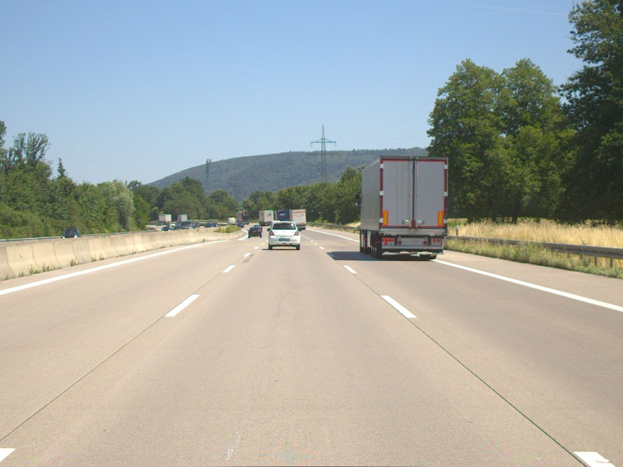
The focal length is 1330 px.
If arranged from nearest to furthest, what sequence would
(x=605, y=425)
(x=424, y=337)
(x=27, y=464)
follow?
(x=27, y=464)
(x=605, y=425)
(x=424, y=337)

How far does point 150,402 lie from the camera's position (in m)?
11.1

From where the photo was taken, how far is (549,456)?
8.73 m

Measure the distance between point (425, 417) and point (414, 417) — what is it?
9 cm

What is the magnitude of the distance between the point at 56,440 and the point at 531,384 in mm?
5003

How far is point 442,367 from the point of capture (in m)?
13.7

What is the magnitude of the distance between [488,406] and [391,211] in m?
38.6

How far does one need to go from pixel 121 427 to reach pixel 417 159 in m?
40.5

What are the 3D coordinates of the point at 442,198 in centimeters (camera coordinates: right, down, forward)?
(488, -129, 4966)

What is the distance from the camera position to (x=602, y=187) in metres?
65.6

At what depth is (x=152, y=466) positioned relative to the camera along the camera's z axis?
8.19 m

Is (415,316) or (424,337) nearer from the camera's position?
(424,337)

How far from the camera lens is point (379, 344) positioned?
16218mm

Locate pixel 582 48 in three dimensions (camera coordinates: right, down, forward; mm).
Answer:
(13722, -9292, 67593)

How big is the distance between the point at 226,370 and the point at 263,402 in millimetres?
2417

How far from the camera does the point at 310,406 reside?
10.8 m

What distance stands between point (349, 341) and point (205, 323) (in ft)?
11.2

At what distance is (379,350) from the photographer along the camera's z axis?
1557 centimetres

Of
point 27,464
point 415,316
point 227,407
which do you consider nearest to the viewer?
point 27,464

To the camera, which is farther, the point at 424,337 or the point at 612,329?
the point at 612,329

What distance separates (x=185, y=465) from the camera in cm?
823

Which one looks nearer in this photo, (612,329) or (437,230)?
(612,329)

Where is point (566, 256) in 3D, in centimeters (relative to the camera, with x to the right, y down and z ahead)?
(859, 76, 4503)
